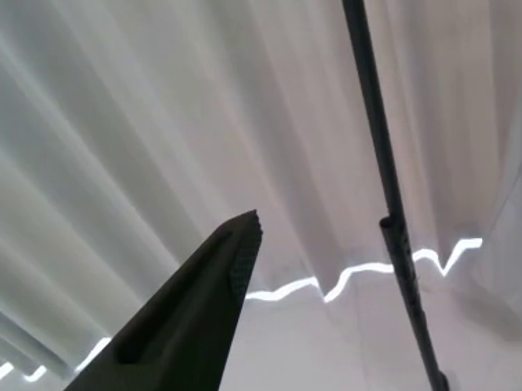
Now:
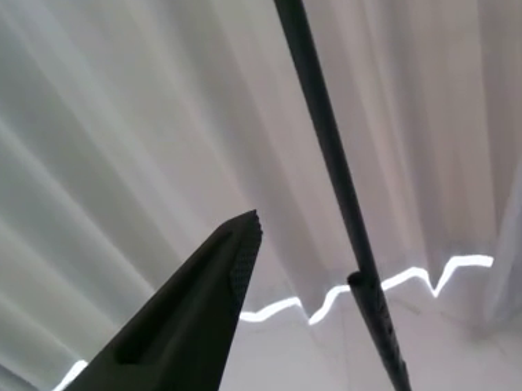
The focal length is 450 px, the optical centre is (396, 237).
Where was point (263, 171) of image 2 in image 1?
[285, 151]
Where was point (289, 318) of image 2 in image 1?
[305, 297]
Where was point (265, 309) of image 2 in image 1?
[281, 288]
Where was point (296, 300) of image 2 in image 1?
[312, 280]
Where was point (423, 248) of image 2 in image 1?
[433, 230]
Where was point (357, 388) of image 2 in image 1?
[371, 360]
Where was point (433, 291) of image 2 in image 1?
[442, 270]
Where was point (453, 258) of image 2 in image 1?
[461, 240]
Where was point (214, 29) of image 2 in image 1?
[245, 14]
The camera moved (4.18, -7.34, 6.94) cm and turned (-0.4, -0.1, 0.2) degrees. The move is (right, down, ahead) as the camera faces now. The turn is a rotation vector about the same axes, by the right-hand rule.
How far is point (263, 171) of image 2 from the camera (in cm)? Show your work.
In image 1: (285, 151)
Lens distortion: small
Corrected for the turn = (285, 151) rotated by (0.4, 0.1, -0.2) degrees = (285, 148)
Shift in y = 148 - 171 = -23 px
Pixels from centre = 148 - 237 = -89 px
Depth = (focal length * move down - pixels from centre * move ahead) / shift = (450 * (-7.34) - (-89) * 6.94) / (-23) = (-3303 - (-617.66)) / (-23) = -2685.34 / (-23) = 116.8 cm
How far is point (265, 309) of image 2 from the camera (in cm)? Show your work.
In image 1: (281, 288)
Lens distortion: small
Corrected for the turn = (281, 288) rotated by (0.4, 0.1, -0.2) degrees = (282, 285)
Shift in y = 285 - 309 = -24 px
Pixels from centre = 285 - 237 = 48 px
Depth = (focal length * move down - pixels from centre * move ahead) / shift = (450 * (-7.34) - 48 * 6.94) / (-24) = (-3303 - 333.12) / (-24) = -3636.12 / (-24) = 151.5 cm
